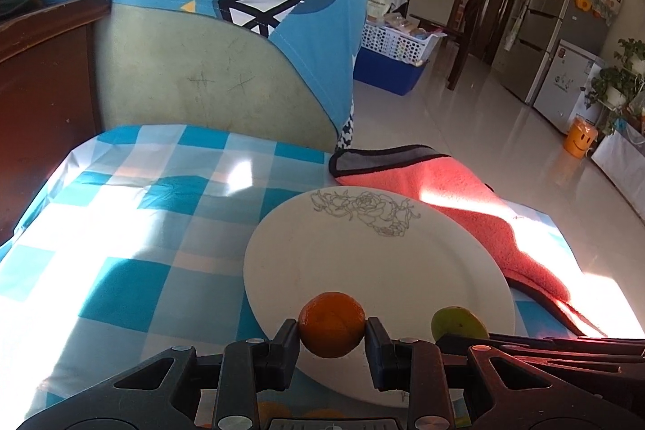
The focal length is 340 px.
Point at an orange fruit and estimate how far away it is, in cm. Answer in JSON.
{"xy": [332, 319], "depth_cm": 14.1}
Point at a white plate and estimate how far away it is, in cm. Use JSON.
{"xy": [382, 248], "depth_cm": 27.3}
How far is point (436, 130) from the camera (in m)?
1.411
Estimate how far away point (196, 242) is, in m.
0.244
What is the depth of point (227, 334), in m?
0.195
